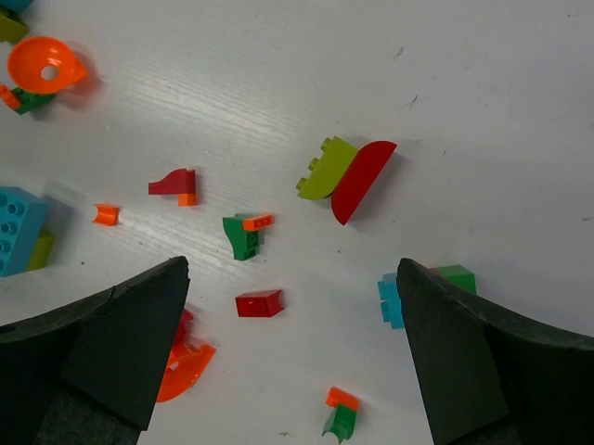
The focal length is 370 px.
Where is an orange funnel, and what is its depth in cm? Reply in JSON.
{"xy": [38, 55], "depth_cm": 28.3}
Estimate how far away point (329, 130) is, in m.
0.273
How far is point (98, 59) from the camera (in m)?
0.295
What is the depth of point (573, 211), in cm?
25.3
